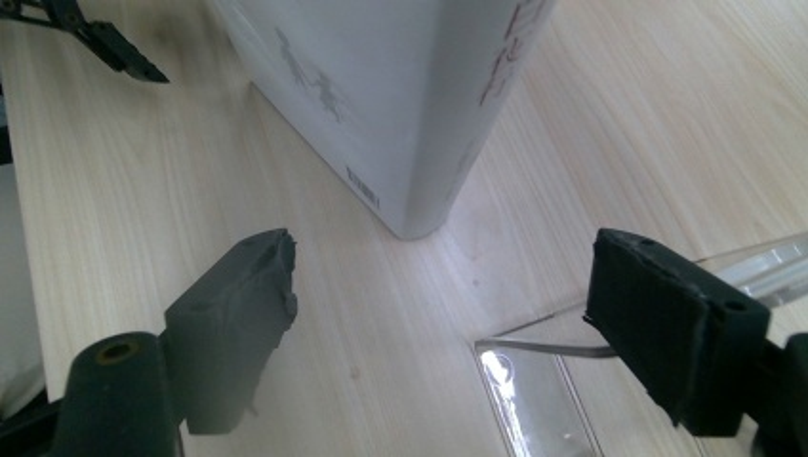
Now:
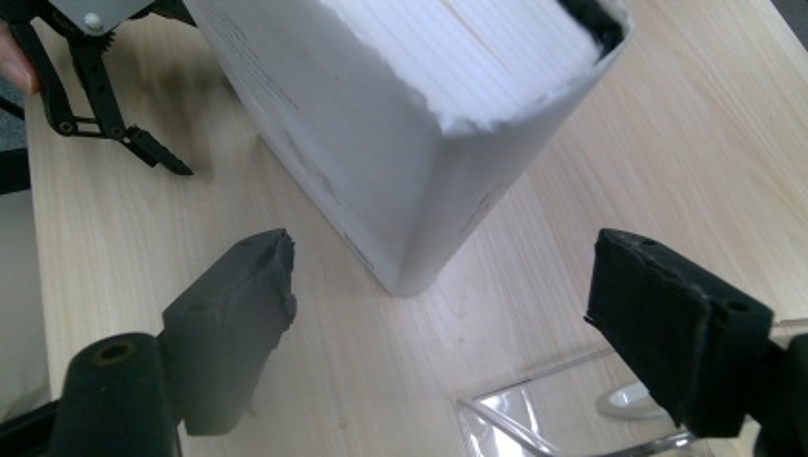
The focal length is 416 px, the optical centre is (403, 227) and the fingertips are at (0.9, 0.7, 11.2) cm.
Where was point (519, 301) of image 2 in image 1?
[535, 241]
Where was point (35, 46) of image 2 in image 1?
out of view
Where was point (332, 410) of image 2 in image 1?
[343, 360]
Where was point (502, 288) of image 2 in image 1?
[516, 227]
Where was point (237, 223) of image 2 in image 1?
[236, 186]
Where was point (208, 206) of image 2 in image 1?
[203, 159]
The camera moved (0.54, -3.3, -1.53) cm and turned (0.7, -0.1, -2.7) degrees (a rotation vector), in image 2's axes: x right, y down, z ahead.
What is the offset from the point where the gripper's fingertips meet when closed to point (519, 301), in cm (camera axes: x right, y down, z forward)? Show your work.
In image 1: (535, 241)
Lens distortion: small
Corrected for the turn = (535, 241) rotated by (-0.7, 0.1, 2.7) degrees = (535, 252)
Shift in y = 252 - 301 = -49 px
Pixels from centre = 252 - 227 = 25 px
Depth = (focal length * move down - pixels from centre * move ahead) / shift = (416 * (-3.3) - 25 * (-1.53)) / (-49) = (-1372.8 - (-38.25)) / (-49) = -1334.55 / (-49) = 27.2 cm
Right of the camera = (x - centre x) * depth / focal length = (519 - 403) * 27.2 / 416 = 7.6 cm
Down from the camera = (y - centre y) * depth / focal length = (301 - 227) * 27.2 / 416 = 4.8 cm
From the fingertips = (right, down, depth) - fingertips = (7.6, 4.8, 27.2) - (0.9, 0.7, 11.2) = (6.7, 4.1, 16.0) cm
Is that point where the fingertips would close? no
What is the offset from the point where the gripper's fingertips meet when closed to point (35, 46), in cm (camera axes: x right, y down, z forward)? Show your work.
In image 1: out of view, so can't triangulate
Estimated depth: about 19.9 cm
Right of the camera: about -17.8 cm
Down from the camera: about -8.8 cm
From the fingertips = (right, down, depth) - fingertips = (-17.8, -8.8, 19.9) - (0.9, 0.7, 11.2) = (-18.7, -9.5, 8.7) cm
Is that point where the fingertips would close? no
